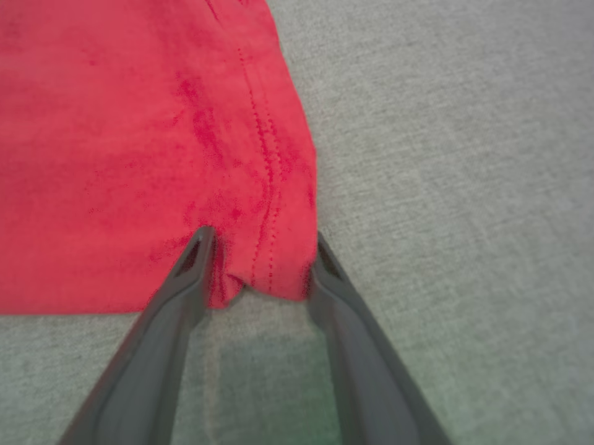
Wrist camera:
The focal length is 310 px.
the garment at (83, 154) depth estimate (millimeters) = 103
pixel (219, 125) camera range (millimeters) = 109
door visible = Nope.
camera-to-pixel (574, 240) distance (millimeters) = 102
